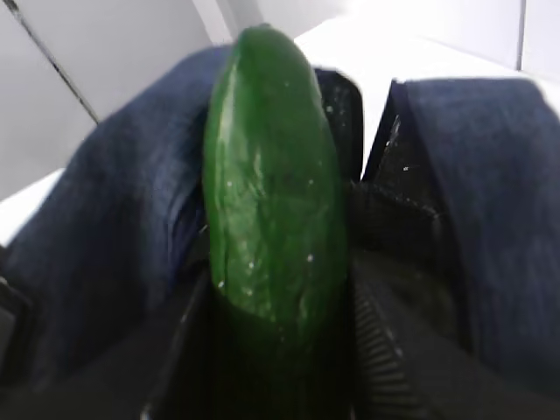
How do I reposition the tool tip sideways and up or down so it's aimed at the cucumber @ (x=273, y=185)?
0.1 cm to the left and 3.7 cm up
